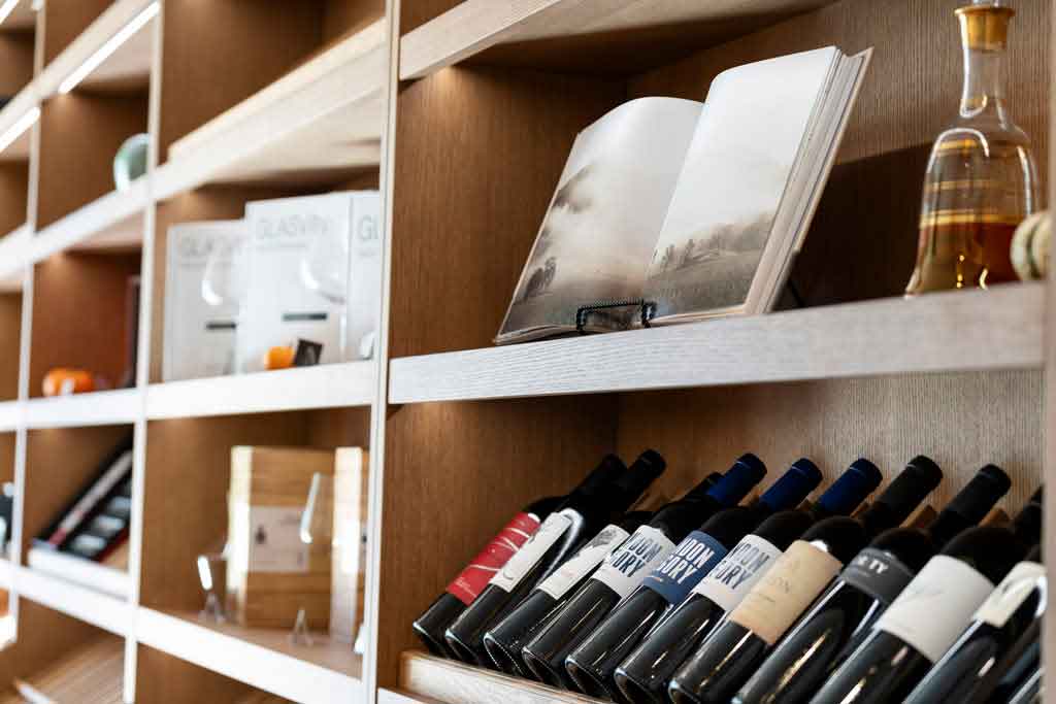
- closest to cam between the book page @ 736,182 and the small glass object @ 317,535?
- the book page
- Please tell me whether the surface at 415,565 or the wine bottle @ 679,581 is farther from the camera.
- the surface at 415,565
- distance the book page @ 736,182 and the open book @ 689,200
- 0.07 m
